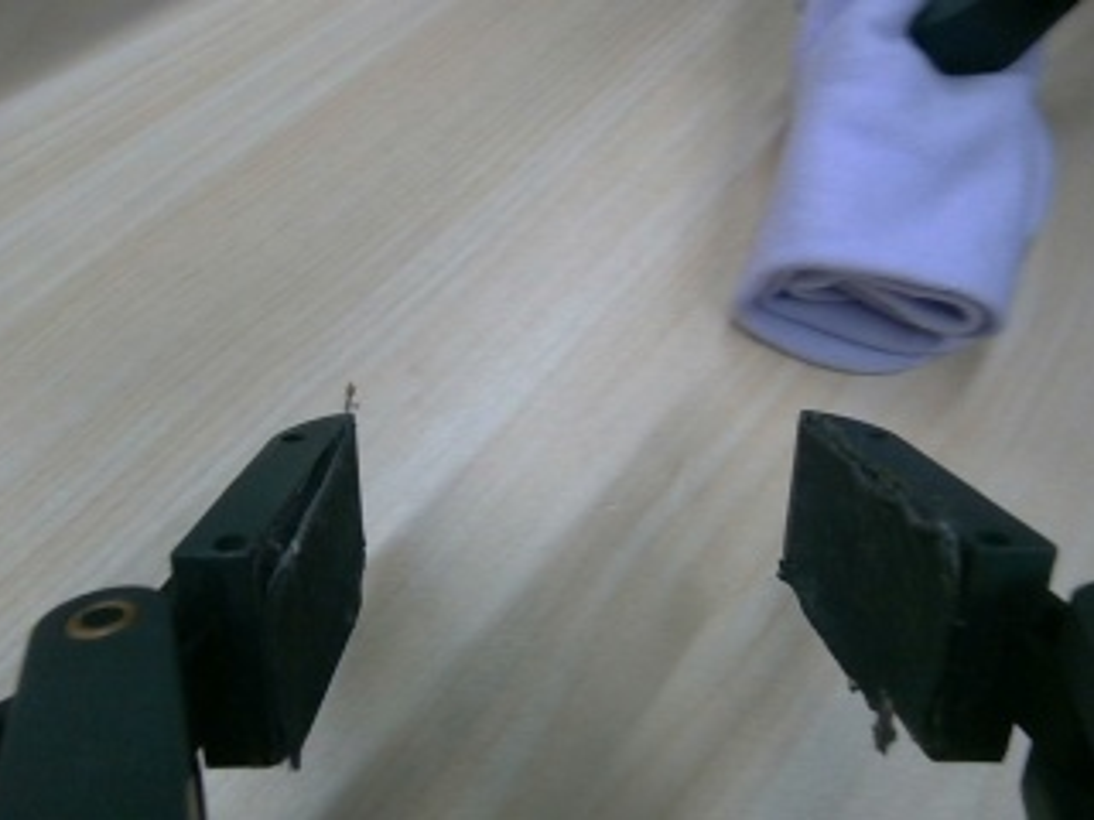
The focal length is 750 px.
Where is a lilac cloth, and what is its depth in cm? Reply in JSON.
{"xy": [914, 182], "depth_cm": 13.0}
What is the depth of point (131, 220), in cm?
14.6
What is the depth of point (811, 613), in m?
0.104
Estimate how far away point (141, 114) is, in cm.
15.8
